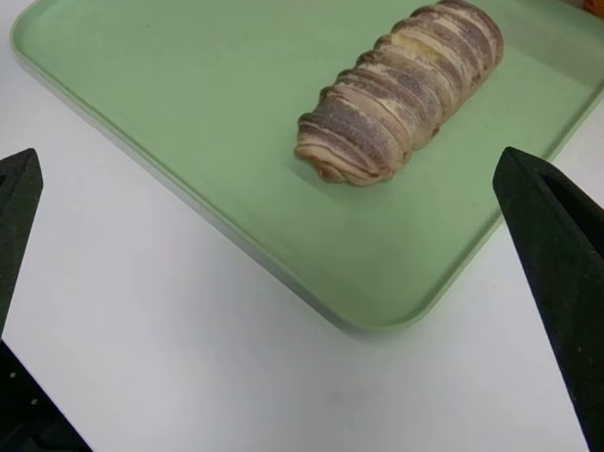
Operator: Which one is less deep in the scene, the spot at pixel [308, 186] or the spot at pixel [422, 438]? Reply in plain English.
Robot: The spot at pixel [422, 438] is the nearer one.
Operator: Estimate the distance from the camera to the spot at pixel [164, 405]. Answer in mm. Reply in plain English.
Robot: 331 mm or so.
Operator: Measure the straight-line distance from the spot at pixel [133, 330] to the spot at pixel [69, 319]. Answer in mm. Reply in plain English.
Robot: Approximately 42 mm.
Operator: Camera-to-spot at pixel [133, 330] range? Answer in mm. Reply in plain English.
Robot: The depth is 349 mm.
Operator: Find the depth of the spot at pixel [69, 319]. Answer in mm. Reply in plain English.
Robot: I'd estimate 352 mm.
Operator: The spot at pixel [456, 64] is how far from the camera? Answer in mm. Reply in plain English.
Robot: It's 371 mm away.
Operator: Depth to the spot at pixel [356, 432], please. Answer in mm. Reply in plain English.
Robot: It's roughly 324 mm from the lens.
